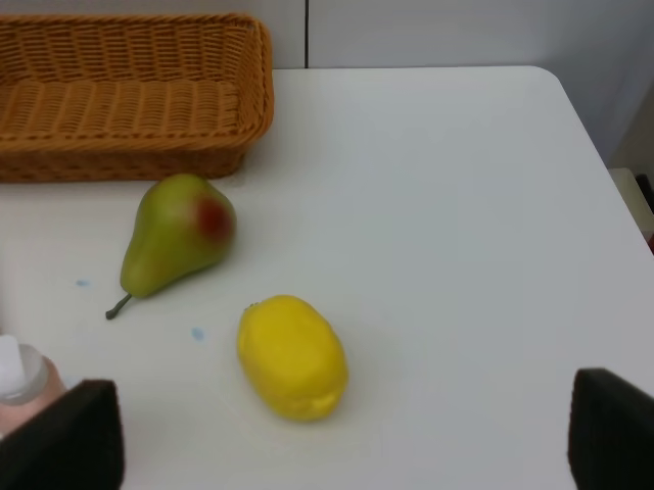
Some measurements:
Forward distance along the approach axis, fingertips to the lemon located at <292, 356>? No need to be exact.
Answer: 8 in along the approach axis.
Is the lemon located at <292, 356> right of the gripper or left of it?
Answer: Pretty sure it's left.
